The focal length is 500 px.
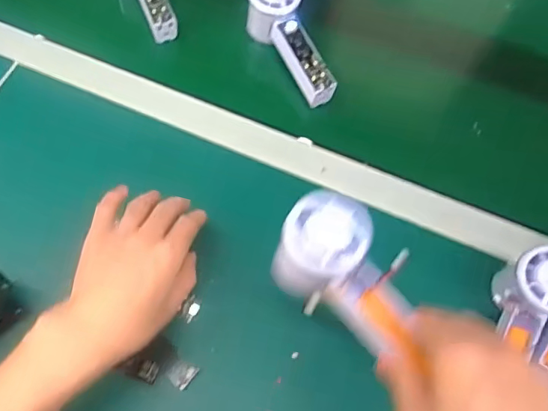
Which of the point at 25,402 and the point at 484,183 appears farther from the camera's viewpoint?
the point at 484,183

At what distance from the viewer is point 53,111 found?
20.74 inches

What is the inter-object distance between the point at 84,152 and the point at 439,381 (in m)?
0.420

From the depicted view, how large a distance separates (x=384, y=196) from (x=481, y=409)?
0.977ft

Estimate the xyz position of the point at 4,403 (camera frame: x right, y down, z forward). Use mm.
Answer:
(-179, 131, 307)

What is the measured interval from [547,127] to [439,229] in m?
0.835

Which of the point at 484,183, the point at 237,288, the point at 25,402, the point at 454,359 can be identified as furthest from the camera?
the point at 484,183

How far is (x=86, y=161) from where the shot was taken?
0.528m

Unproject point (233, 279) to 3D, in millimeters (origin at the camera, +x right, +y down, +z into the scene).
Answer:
(-49, 85, 555)

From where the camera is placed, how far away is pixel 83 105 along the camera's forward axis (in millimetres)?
533

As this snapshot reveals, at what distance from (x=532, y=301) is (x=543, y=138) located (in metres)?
0.913

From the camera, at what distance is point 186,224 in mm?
407

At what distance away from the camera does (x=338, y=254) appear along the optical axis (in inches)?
13.40

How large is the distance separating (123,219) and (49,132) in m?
0.201

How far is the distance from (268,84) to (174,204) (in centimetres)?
28.0

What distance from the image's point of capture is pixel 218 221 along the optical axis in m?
0.554

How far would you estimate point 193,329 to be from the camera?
549 millimetres

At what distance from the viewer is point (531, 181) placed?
128.9 centimetres

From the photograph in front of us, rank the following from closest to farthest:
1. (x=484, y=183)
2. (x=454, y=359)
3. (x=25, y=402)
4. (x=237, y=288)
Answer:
(x=454, y=359) < (x=25, y=402) < (x=237, y=288) < (x=484, y=183)

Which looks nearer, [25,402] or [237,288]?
[25,402]

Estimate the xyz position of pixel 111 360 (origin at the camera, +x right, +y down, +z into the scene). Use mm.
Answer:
(-116, 109, 335)

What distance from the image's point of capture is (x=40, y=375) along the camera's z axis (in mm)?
313
